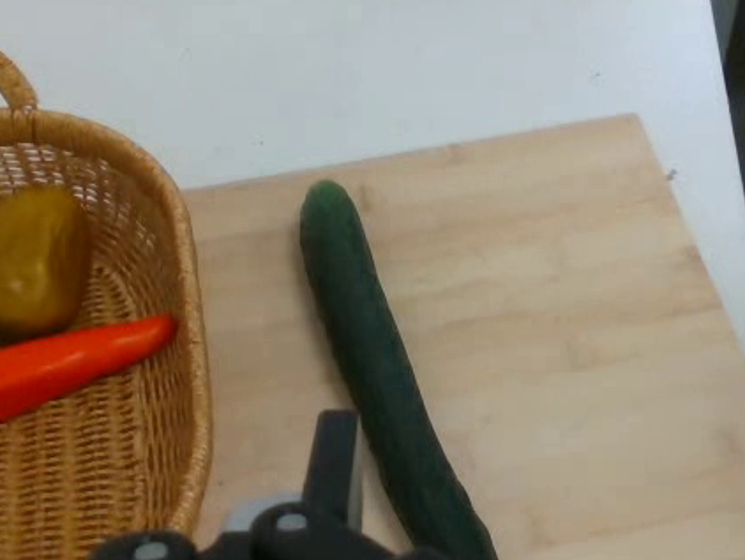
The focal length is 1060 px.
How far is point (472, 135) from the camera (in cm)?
71.6
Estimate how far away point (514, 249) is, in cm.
64.1
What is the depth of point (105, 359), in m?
0.574
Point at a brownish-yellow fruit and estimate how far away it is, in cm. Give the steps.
Pixel: (32, 249)
Edges: (29, 189), (29, 336)
Size in the image = 336 - 189 = 147 px
Real size ≈ 8.6 cm
Distance from the camera = focal length · real size / size in the image = 1060 · 8.6 / 147 = 62.0 cm
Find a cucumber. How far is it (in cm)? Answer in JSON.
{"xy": [428, 497], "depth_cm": 51.0}
